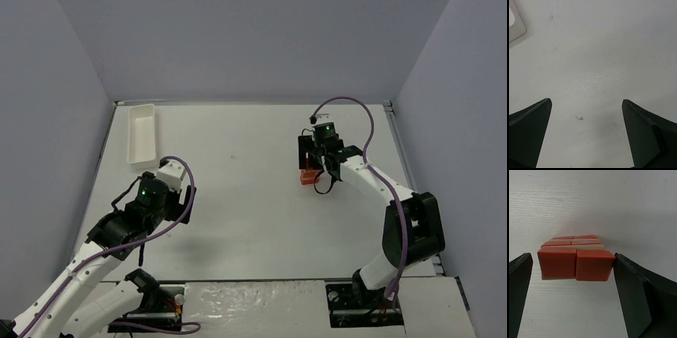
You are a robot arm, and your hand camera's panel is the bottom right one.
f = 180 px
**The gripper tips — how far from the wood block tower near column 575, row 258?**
The gap is 1.0 centimetres.

